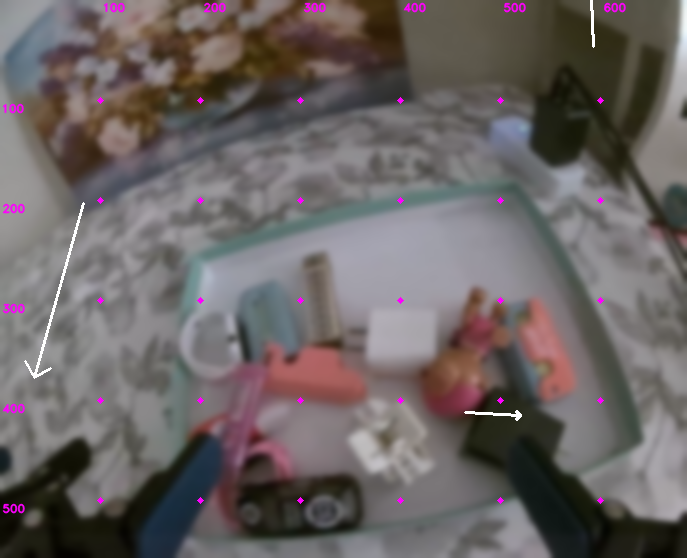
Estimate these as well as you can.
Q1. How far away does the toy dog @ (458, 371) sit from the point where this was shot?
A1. Approximately 165 millimetres

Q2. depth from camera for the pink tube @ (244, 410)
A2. Approximately 186 millimetres

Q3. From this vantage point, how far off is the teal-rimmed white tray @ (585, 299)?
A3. Approximately 191 millimetres

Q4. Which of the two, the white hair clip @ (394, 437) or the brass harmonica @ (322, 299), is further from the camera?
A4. The brass harmonica

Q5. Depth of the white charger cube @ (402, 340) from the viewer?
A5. Approximately 197 millimetres

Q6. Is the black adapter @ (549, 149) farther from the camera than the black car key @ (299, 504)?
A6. Yes

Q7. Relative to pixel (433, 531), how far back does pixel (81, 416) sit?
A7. Approximately 96 millimetres

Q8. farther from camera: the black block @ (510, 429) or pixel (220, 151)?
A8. Pixel (220, 151)

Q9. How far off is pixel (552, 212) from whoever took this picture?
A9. Approximately 274 millimetres

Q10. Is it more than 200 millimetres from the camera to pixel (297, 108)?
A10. Yes

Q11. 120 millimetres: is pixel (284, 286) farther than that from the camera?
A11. Yes

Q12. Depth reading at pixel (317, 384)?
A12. Approximately 198 millimetres

